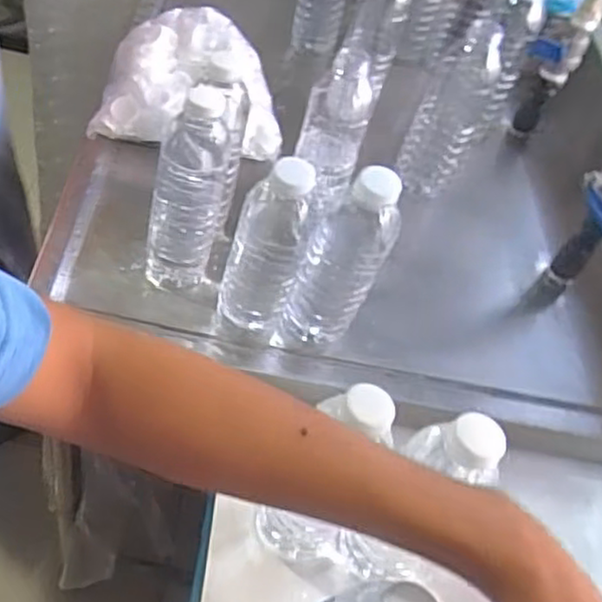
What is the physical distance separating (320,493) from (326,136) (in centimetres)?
44.6

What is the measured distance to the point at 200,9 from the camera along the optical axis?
33.11 inches

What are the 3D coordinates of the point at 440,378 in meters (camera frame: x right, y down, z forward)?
(0.122, 0.071, 0.703)

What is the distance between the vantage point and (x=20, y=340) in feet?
1.001

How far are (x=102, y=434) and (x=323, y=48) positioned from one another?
0.797 meters

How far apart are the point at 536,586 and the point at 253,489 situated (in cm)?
13.7

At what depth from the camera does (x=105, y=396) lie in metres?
0.356

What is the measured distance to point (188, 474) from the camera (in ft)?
1.237

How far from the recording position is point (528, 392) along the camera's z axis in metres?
0.720

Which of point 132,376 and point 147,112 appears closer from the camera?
point 132,376

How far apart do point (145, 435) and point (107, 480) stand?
0.678 m

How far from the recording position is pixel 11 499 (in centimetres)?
138.3

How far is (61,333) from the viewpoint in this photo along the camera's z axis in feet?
1.142

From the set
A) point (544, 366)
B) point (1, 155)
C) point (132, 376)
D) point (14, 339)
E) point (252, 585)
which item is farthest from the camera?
point (1, 155)

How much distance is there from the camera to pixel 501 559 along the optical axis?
14.22 inches

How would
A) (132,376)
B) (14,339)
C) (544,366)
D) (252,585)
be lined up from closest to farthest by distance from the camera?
1. (14,339)
2. (132,376)
3. (252,585)
4. (544,366)

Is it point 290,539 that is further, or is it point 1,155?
point 1,155

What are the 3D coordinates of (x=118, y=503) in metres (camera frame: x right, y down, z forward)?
(-0.274, 0.294, 1.007)

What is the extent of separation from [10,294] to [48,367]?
2.06 inches

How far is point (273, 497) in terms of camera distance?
383mm

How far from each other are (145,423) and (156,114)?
0.514 m

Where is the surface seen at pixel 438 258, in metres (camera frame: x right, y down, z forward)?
(0.150, -0.053, 0.857)
